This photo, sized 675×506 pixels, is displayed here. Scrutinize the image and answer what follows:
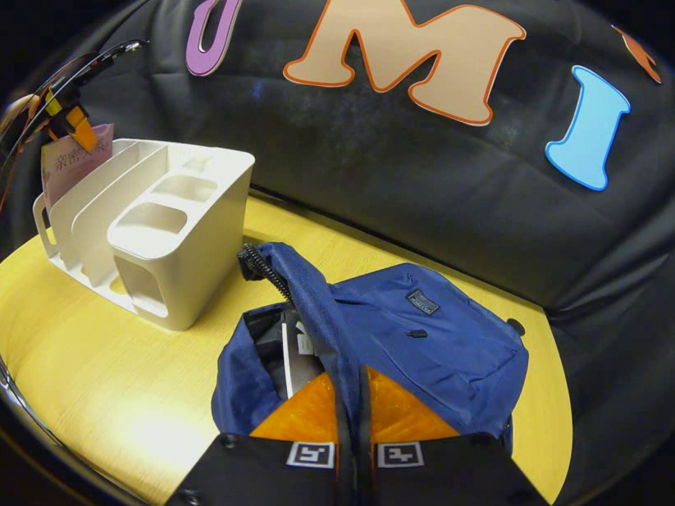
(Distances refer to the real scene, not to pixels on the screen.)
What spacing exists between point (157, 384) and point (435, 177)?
55.2 cm

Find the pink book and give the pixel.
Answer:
(76, 157)

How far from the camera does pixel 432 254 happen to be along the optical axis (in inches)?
21.95

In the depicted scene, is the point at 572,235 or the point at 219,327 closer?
the point at 219,327

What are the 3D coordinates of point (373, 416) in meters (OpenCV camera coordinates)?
(0.014, 0.076, 0.088)

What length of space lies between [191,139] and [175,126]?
0.07 meters

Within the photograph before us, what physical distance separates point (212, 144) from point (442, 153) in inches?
19.22

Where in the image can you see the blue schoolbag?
(421, 343)

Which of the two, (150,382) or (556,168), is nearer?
(150,382)

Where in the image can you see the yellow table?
(101, 376)

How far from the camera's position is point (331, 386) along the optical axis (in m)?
0.11

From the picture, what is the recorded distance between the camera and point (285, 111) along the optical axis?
1.386 feet

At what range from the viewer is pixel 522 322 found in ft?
1.62

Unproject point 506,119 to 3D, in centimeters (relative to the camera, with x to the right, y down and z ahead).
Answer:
(27.5, -25.7, 31.6)

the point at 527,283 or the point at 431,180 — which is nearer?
the point at 431,180

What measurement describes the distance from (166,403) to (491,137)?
0.63 meters

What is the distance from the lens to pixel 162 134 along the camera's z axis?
513mm

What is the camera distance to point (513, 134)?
330 millimetres

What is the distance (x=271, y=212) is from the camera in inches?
22.31

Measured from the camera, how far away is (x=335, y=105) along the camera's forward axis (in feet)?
1.28
